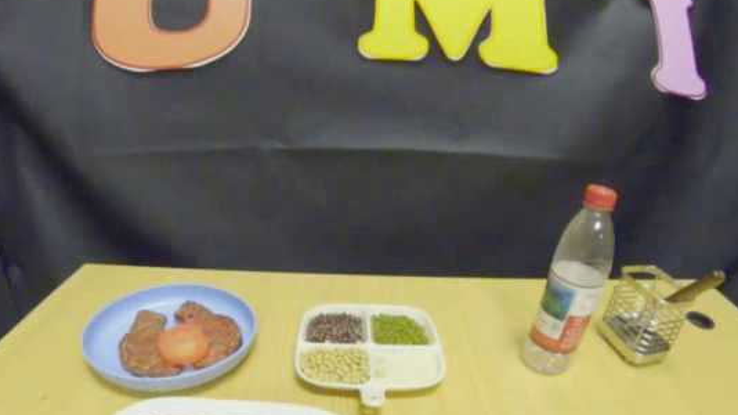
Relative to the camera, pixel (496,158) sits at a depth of 0.760 meters.
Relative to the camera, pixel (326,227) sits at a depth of 0.758 meters.
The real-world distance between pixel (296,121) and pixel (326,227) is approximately 0.212 meters.
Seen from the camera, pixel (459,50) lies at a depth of 0.713 meters.
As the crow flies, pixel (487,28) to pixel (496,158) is 0.267 meters.
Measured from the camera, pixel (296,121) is 0.709 meters away.
